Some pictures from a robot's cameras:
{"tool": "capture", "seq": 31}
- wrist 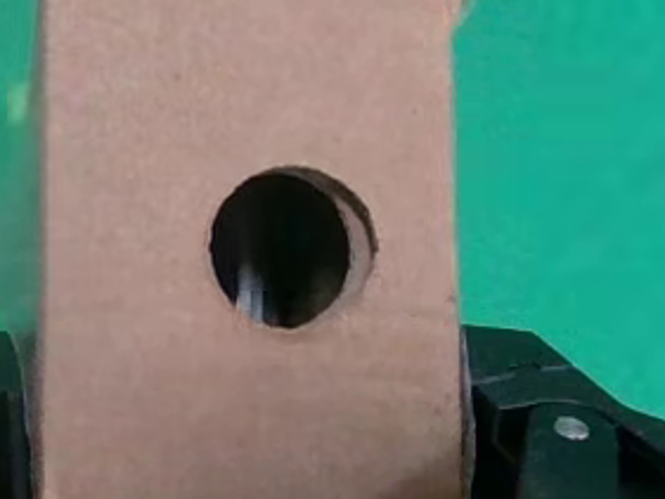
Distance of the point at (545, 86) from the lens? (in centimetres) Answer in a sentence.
From the lens, the point at (545, 86) is about 47.7 cm away.

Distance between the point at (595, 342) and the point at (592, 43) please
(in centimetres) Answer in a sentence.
The 3D distance between the point at (595, 342) and the point at (592, 43) comes to 13.3 cm.

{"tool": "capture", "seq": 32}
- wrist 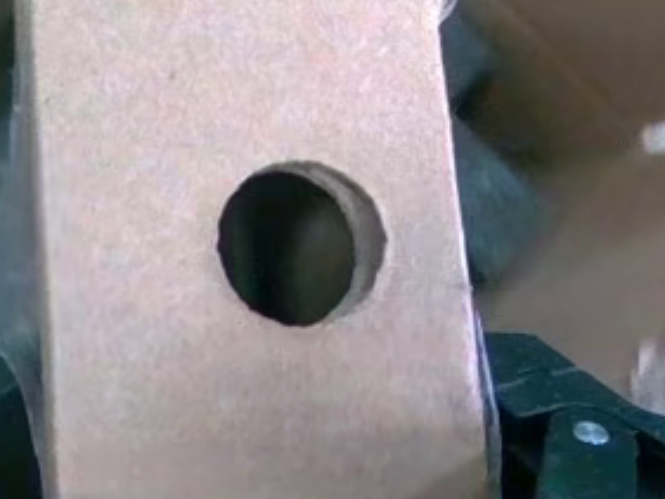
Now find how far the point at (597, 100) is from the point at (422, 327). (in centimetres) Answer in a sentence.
The segment joining the point at (422, 327) and the point at (597, 100) has a length of 36.6 cm.

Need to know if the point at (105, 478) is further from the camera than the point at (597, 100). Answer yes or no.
no

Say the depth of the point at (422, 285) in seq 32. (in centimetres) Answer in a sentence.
From the look of it, the point at (422, 285) in seq 32 is 12.2 cm from the camera.

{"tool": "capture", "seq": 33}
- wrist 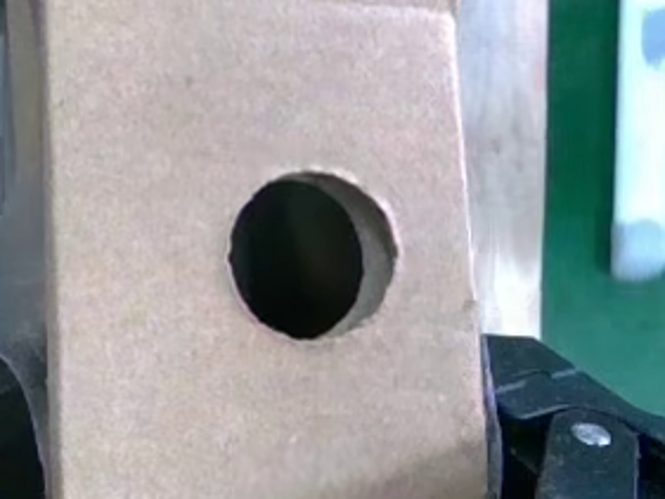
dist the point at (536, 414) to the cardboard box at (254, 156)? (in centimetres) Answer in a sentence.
Measured in 3D, the distance from the point at (536, 414) to the cardboard box at (254, 156) is 4.5 cm.

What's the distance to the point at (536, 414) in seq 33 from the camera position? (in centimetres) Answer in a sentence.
In camera coordinates, the point at (536, 414) in seq 33 has a depth of 12.5 cm.

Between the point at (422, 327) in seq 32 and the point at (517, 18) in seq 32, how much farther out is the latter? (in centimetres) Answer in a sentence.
From the viewpoint, the point at (517, 18) in seq 32 is farther than the point at (422, 327) in seq 32 by approximately 32.9 cm.

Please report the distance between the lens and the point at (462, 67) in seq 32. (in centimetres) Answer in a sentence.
The camera sees the point at (462, 67) in seq 32 at a depth of 47.5 cm.

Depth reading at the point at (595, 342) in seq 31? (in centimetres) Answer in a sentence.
Measured from the camera, the point at (595, 342) in seq 31 is 46.3 cm away.

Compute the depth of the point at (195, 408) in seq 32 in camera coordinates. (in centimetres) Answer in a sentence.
The distance between the lens and the point at (195, 408) in seq 32 is 11.2 cm.

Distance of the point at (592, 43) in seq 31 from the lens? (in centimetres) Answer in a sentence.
The camera sees the point at (592, 43) in seq 31 at a depth of 48.2 cm.

